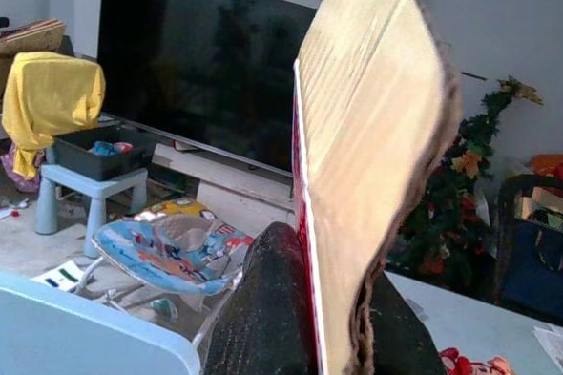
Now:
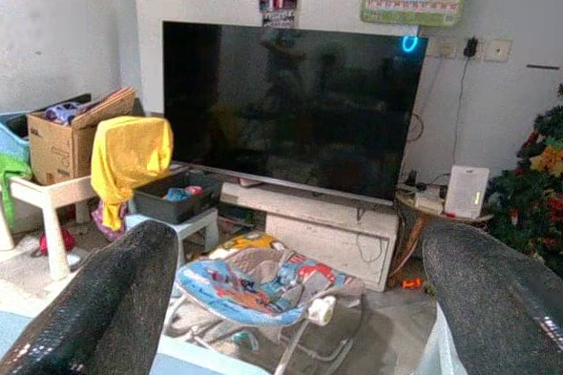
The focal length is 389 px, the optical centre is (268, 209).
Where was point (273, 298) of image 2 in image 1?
[198, 266]
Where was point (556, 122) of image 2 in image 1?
[478, 129]
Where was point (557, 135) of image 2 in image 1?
[477, 141]
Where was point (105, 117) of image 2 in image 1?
[25, 49]
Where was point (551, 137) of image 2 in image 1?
[471, 142]
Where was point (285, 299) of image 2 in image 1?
[210, 268]
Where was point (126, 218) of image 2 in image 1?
[42, 167]
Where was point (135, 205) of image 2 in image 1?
[55, 154]
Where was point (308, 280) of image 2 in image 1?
[235, 251]
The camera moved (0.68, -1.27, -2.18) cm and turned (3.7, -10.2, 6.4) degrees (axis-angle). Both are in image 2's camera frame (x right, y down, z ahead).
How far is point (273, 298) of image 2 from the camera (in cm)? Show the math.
In image 1: (198, 266)
Lens distortion: small
Corrected for the turn = (198, 266) rotated by (-3.7, 10.2, -6.4) degrees = (276, 295)
Shift in x = 276 - 273 = 3 px, too small to triangulate
Depth by eye ≈ 125.3 cm
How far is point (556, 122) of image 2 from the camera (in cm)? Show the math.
In image 1: (478, 129)
Lens distortion: small
Corrected for the turn = (478, 129) rotated by (-3.7, 10.2, -6.4) degrees = (563, 117)
Shift in x = 563 - 556 = 7 px, too small to triangulate
Depth by eye ≈ 141.2 cm
